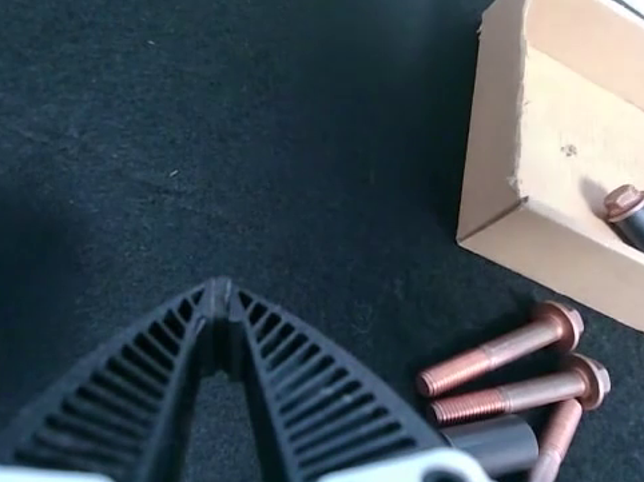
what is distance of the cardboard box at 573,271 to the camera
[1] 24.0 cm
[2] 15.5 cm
[1]
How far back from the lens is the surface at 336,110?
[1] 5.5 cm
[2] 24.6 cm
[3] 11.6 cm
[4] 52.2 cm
[2]
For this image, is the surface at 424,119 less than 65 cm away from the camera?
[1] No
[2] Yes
[2]
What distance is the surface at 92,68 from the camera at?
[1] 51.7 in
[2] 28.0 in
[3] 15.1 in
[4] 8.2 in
[4]
